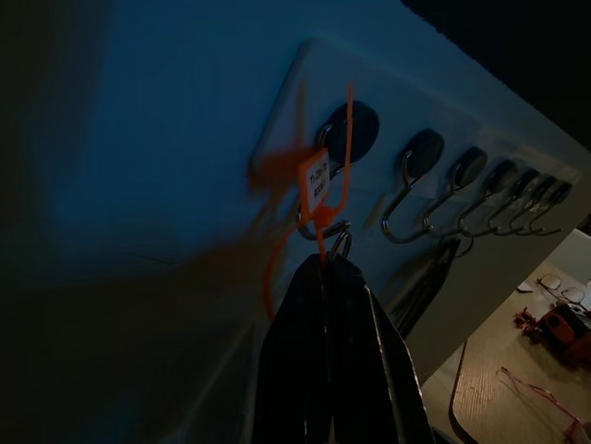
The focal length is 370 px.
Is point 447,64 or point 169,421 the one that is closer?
point 447,64

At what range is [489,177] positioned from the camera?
0.18 meters

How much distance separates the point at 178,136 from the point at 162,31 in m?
0.02

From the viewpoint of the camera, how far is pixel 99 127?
2.90 inches

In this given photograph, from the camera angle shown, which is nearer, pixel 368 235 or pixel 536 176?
pixel 368 235

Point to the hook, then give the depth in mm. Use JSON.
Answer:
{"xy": [347, 135], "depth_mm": 103}

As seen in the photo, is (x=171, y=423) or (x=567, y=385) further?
(x=567, y=385)

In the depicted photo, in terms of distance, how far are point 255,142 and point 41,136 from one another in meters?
0.05

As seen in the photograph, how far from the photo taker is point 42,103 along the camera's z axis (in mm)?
68

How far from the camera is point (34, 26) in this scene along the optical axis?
0.06 m

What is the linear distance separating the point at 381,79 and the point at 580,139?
183 millimetres

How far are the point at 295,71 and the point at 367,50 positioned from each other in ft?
0.07

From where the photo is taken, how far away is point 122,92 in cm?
7.2

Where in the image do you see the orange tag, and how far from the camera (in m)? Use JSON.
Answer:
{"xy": [316, 180], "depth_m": 0.103}

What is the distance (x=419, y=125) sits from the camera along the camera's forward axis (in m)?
0.12

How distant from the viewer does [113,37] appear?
2.63 inches

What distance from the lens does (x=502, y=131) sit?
0.16 metres

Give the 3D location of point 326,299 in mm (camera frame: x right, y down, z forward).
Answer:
(8, 18, 86)

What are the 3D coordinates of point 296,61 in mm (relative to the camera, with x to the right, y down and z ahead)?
(1, -38, 86)
